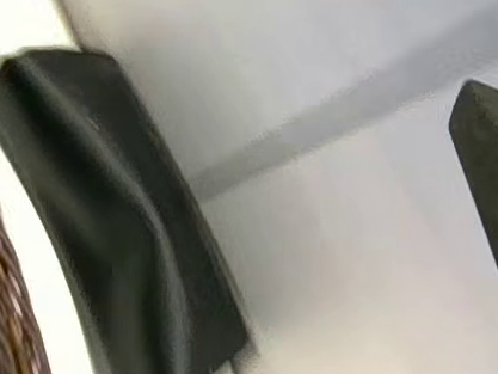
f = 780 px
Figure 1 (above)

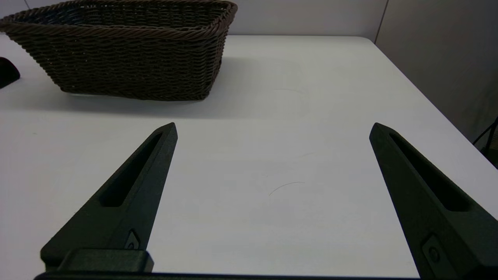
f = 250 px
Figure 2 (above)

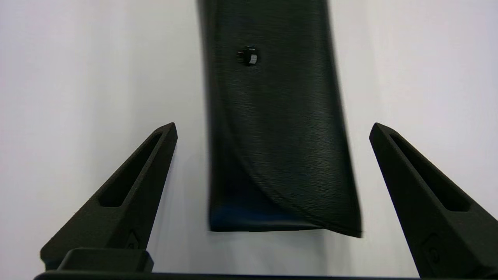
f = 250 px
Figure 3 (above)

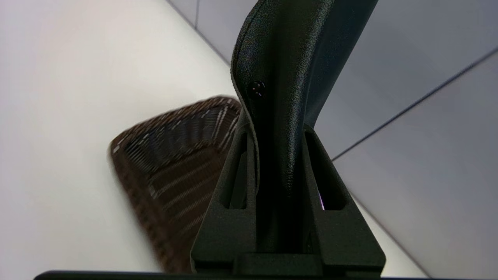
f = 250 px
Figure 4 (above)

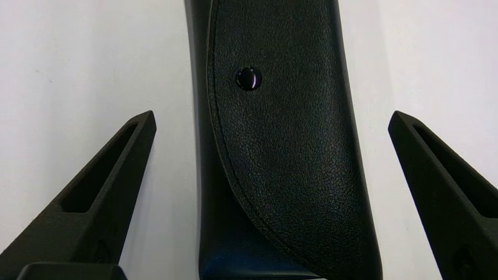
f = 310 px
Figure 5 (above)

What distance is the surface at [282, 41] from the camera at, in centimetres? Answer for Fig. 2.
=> 64.6
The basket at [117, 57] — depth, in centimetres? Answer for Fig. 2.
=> 35.7
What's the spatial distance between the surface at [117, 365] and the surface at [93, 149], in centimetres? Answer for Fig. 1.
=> 13.4
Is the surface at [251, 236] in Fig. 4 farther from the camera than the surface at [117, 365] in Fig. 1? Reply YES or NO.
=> NO
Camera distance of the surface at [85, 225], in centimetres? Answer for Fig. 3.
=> 7.1
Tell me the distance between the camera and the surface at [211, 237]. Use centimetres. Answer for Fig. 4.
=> 7.2
